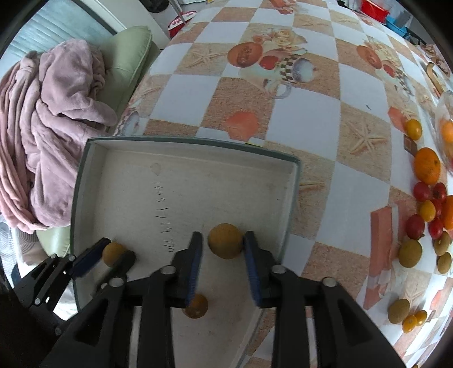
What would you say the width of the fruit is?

Approximately 23 millimeters.

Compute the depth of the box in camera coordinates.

Approximately 116 millimeters.

